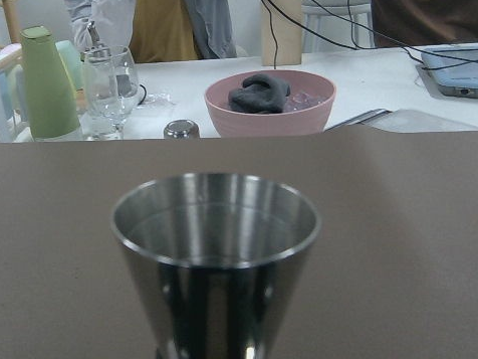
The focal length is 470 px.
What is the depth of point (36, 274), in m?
0.376
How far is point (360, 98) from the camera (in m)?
0.888
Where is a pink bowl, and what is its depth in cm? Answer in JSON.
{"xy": [305, 122], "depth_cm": 62.9}
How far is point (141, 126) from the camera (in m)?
0.866
